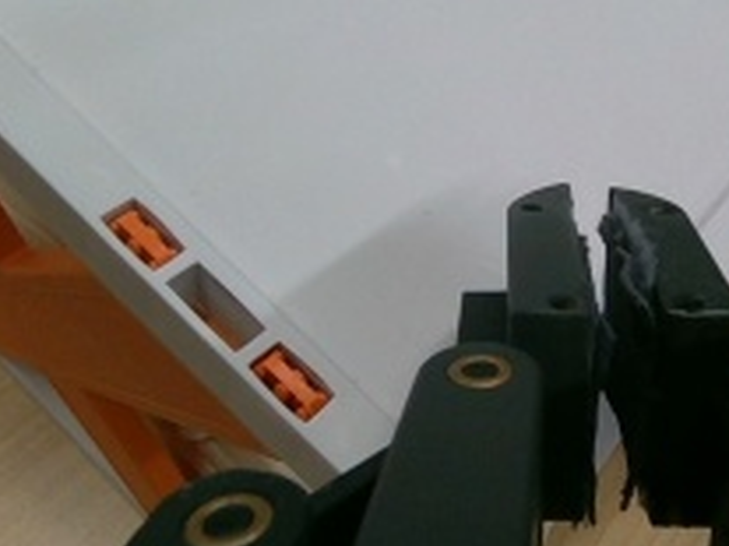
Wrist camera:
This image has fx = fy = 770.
> Find the depth of the point at (82, 54).
A: 11.8 cm
B: 25.0 cm
A
> Which has the lower depth value, the point at (512, 19) or the point at (399, 234)?
A: the point at (399, 234)
B: the point at (512, 19)
A
> At what distance from the camera does the point at (449, 188) appear?
A: 11.8 cm
B: 24.2 cm
A
> So how far away from us is the point at (660, 297) in this picture?
A: 7.3 cm
B: 11.9 cm
A
> Tell me the distance from the camera to the point at (554, 301).
A: 4.5 cm
B: 7.6 cm
C: 1.5 cm
D: 2.6 cm
B
> Now find how far the point at (660, 297) is from the point at (512, 19).
A: 8.2 cm
B: 5.3 cm
A
> Looking at this photo, what's the depth of the point at (720, 354)?
A: 14.3 cm
B: 7.2 cm
C: 3.6 cm
D: 28.6 cm
B
